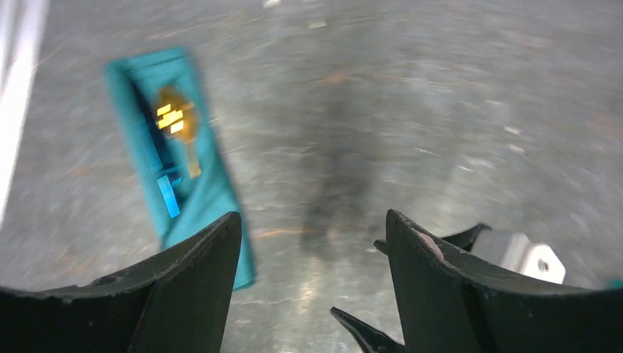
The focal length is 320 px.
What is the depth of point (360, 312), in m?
0.390
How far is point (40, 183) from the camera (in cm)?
29.8
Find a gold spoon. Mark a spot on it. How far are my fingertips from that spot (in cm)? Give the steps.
Where the fingertips would meet: pixel (312, 217), depth ≈ 14.9 cm
Gold spoon: pixel (175, 114), depth ≈ 29.7 cm
Forward = object depth - fingertip depth = 29.7 - 14.9 = 14.8 cm
Right of the fingertips ≈ -13.0 cm
Down from the fingertips ≈ -7.8 cm
Distance = √(forward² + right² + down²) = √(14.8² + (-13.0)² + (-7.8)²) = 21.2 cm
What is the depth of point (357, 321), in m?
0.261
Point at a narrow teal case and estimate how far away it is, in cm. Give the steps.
Position in the image: (189, 201)
Opposite edges: (131, 157), (212, 130)
Apparent size = √((212 - 131)² + (157 - 130)²) = 85 px
True size ≈ 8.2 cm
Distance = focal length · true size / apparent size = 320 · 8.2 / 85 = 30.9 cm
